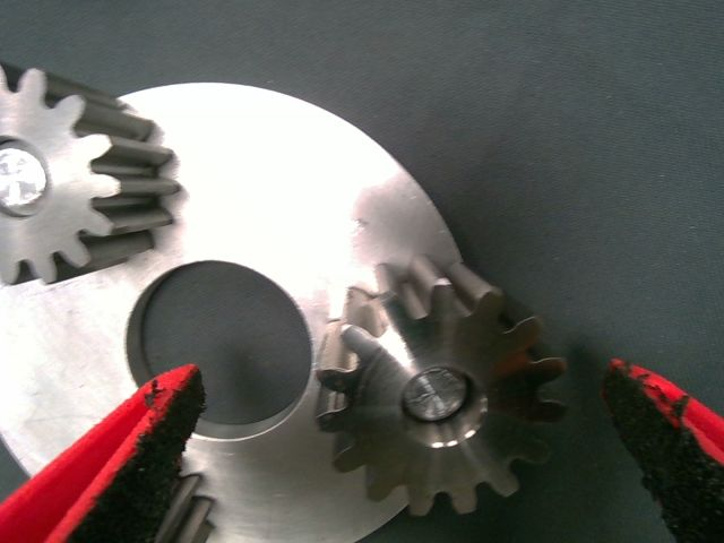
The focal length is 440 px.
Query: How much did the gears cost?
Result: Can't tell from the photo.
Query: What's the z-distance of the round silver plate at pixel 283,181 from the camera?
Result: 4 inches.
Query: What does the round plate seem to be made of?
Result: Shiny metal, perhaps steel
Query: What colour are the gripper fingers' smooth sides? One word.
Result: Red
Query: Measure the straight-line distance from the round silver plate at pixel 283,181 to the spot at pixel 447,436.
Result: 3 inches.
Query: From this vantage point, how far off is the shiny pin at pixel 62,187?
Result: 3 inches.
